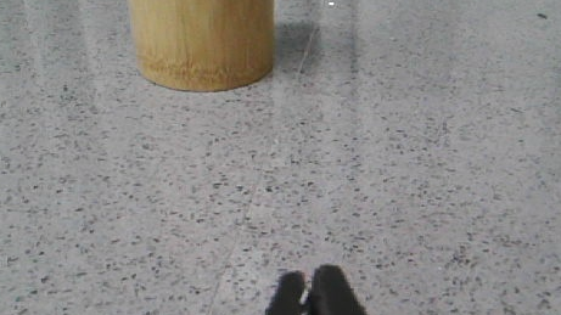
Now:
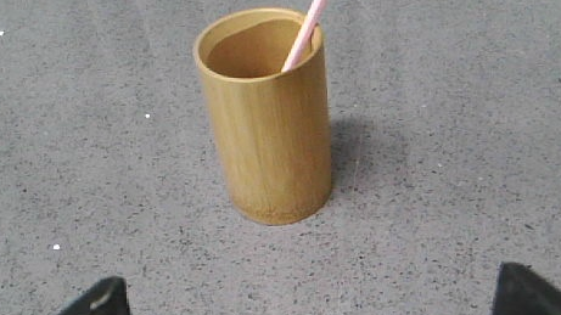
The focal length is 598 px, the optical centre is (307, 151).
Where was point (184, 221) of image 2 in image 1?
[71, 82]
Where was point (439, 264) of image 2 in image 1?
[405, 134]
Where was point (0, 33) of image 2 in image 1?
out of view
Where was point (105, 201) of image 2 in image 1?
out of view
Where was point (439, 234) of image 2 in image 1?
[405, 110]
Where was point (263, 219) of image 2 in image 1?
[178, 81]
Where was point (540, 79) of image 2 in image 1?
[517, 13]
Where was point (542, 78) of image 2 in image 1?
[518, 13]
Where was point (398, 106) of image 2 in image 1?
[357, 20]
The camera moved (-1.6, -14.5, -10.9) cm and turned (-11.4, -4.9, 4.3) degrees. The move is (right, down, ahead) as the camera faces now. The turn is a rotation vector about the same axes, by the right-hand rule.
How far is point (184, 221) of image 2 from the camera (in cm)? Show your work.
Match in image 1: (71, 82)
Lens distortion: small
Without the rotation = (71, 82) rotated by (11.4, 4.9, -4.3) degrees = (111, -22)
Parallax in y = -22 − 221 = -243 px
Pixels from centre = -22 − 151 = -173 px
Depth = (focal length × move down − pixels from centre × move ahead) ÷ parallax = (598 × (-14.5) − (-173) × (-10.9)) ÷ (-243) = (-8671 − 1885.7) ÷ (-243) = -10556.7 ÷ (-243) = 43.4 cm
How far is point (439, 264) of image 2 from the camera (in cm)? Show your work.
Match in image 1: (405, 134)
Lens distortion: small
Without the rotation = (405, 134) rotated by (11.4, 4.9, -4.3) degrees = (456, 1)
Parallax in y = 1 − 264 = -263 px
Pixels from centre = 1 − 151 = -150 px
Depth = (focal length × move down − pixels from centre × move ahead) ÷ parallax = (598 × (-14.5) − (-150) × (-10.9)) ÷ (-263) = (-8671 − 1635) ÷ (-263) = -10306 ÷ (-263) = 39.2 cm
